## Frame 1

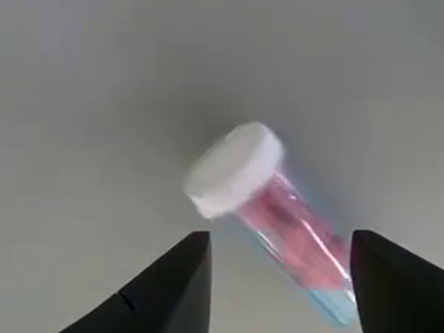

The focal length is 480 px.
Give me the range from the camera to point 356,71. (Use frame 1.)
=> Its depth is about 13.5 cm.
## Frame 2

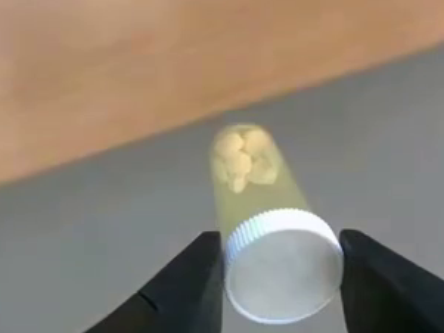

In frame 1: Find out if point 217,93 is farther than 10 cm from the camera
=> yes
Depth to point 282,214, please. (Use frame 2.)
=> Estimated at 9.3 cm.
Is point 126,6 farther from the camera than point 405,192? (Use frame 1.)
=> no
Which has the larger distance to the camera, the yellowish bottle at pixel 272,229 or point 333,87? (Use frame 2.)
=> point 333,87
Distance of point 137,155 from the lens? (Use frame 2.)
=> The camera is 21.6 cm from point 137,155.
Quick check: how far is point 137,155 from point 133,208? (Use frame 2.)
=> The distance is about 2.6 cm.
